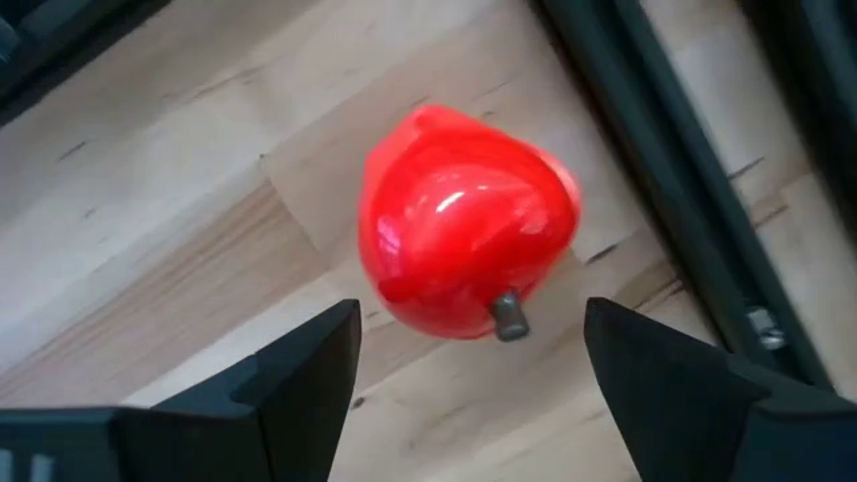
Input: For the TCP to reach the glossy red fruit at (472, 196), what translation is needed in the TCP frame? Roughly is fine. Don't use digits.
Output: zero centimetres left, three centimetres up and zero centimetres forward
